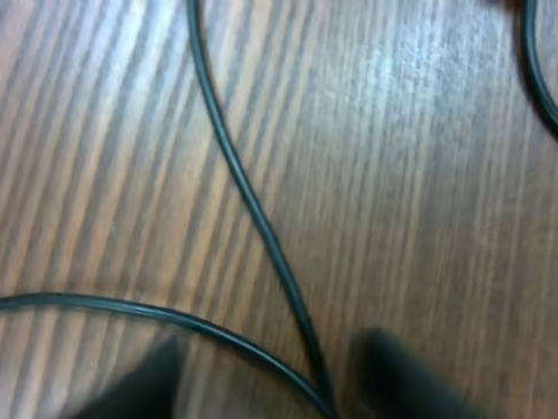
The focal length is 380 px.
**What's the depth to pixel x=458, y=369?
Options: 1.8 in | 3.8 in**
3.8 in

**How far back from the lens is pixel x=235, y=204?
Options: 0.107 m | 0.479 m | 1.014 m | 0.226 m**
0.107 m

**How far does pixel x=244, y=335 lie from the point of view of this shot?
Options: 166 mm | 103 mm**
103 mm

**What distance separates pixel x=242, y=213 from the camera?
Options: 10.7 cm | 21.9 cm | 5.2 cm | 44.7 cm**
10.7 cm

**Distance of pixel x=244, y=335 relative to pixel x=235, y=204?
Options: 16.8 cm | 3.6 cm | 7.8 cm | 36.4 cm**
3.6 cm

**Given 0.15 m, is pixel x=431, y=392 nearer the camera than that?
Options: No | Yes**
Yes

